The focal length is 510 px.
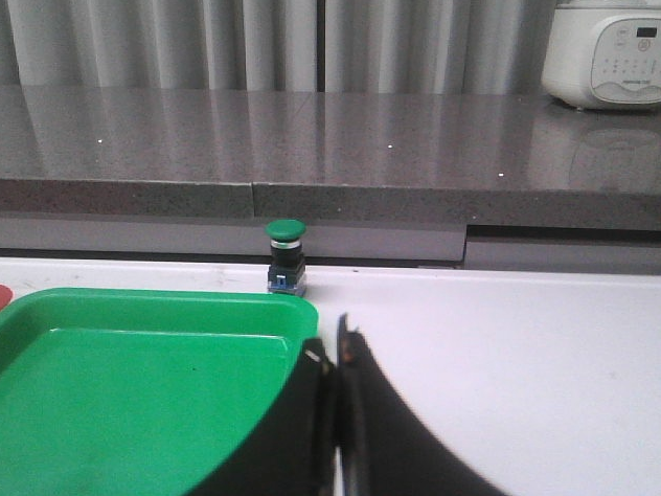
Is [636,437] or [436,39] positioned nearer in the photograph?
[636,437]

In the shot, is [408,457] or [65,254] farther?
[65,254]

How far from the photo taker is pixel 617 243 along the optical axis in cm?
54.2

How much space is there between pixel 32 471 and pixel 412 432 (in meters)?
0.327

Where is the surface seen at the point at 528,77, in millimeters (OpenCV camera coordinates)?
(424, -364, 1107)

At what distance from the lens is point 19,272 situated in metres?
0.550

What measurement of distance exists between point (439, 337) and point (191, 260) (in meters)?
0.292

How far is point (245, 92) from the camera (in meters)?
1.069

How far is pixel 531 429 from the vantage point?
354 mm

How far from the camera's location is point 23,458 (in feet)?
1.065

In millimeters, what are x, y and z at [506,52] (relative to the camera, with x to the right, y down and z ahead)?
(364, -404, 1067)

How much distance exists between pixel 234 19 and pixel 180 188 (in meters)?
0.697

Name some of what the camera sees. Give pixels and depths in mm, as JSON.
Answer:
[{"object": "green button", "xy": [286, 256], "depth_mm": 477}, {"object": "white appliance", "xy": [607, 53], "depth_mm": 818}]

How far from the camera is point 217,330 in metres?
0.445

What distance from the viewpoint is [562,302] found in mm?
502

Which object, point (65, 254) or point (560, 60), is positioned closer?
point (65, 254)

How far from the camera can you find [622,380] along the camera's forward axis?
1.315 ft

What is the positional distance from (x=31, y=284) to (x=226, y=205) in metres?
0.213
